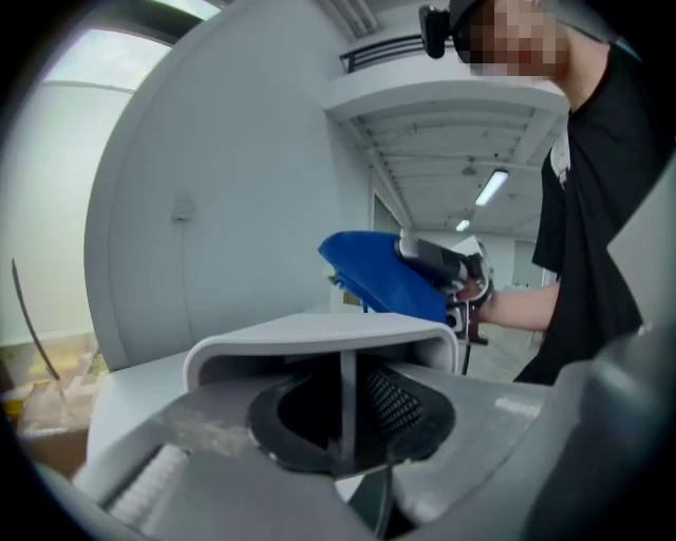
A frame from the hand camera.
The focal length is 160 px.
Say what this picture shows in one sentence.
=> A person in a black top holds a gripper device with something blue at its end, in a white room seen through a fisheye lens.
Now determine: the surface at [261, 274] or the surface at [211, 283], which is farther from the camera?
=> the surface at [261, 274]
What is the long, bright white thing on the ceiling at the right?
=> A ceiling light.
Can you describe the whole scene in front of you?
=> You are looking through a fisheye lens into a bright room with white walls and lights on the ceiling. On the right, a person in a black top, with their face blurred out, holds a gripper device with something blue at its end. Your own grey and white gripper parts fill the bottom of the view, and some clutter is visible at the lower left.
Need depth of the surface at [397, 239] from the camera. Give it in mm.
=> about 154 millimetres
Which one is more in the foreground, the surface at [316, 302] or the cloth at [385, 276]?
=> the cloth at [385, 276]
